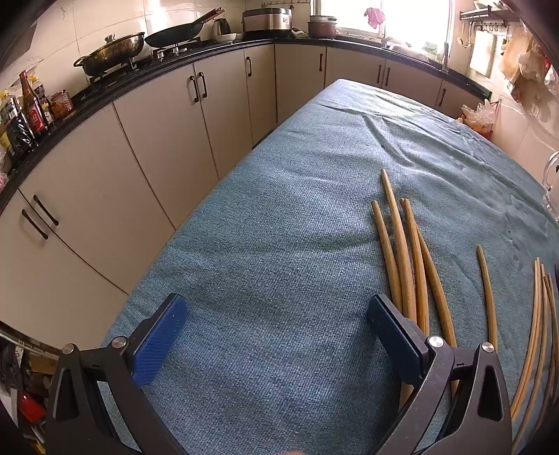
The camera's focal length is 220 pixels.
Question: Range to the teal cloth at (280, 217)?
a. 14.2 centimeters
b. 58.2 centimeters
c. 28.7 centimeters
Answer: a

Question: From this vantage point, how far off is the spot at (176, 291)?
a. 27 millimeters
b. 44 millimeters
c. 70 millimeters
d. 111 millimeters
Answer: d

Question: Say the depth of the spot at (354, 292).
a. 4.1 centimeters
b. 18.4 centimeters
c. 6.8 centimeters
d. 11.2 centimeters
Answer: d

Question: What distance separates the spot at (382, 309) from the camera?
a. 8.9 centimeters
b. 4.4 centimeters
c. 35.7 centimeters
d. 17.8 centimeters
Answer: a

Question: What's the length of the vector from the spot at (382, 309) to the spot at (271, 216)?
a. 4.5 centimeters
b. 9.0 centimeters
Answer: b

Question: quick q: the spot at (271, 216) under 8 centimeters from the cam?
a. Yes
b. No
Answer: b

